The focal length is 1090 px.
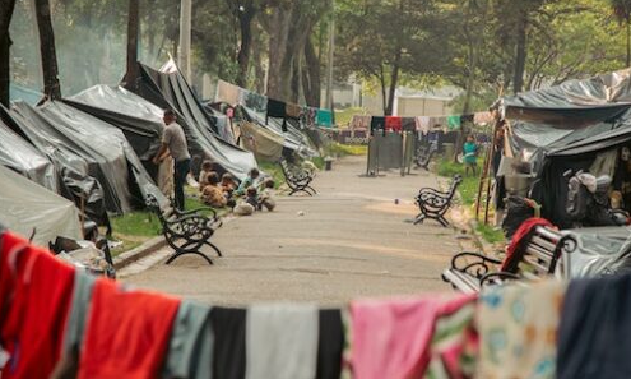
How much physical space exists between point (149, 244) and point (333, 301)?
4.96 metres

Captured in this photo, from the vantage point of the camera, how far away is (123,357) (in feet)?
14.8

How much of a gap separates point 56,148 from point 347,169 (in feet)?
92.0

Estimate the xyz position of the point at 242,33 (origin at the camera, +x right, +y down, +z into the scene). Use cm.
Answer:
(-293, -627, 4407)

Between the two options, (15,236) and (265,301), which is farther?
(265,301)

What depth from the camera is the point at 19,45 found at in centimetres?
6273

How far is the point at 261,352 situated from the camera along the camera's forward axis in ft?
14.4

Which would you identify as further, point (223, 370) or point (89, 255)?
point (89, 255)

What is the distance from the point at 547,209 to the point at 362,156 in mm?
39497

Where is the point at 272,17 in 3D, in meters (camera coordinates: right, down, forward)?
(-1.74, -6.93, 44.02)

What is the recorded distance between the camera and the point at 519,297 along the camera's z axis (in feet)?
13.9

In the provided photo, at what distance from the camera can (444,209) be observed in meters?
23.0

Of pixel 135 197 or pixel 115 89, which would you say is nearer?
pixel 135 197

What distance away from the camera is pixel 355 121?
64.4 meters

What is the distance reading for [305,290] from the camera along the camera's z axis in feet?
44.5

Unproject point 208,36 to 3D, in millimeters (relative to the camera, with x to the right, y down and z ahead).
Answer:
(-4606, -6582, 47064)

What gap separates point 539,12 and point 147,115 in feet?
101

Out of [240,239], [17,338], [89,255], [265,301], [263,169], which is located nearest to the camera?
[17,338]

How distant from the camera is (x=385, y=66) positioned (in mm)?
68089

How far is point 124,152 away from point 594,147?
8.46 meters

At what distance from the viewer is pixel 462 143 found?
5203 centimetres

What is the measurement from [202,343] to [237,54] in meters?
45.4

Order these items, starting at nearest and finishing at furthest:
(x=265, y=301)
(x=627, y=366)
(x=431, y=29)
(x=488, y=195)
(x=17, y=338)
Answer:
(x=627, y=366) < (x=17, y=338) < (x=265, y=301) < (x=488, y=195) < (x=431, y=29)
